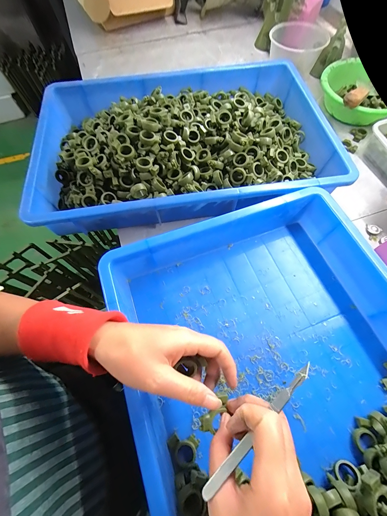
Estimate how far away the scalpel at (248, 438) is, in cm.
19.2
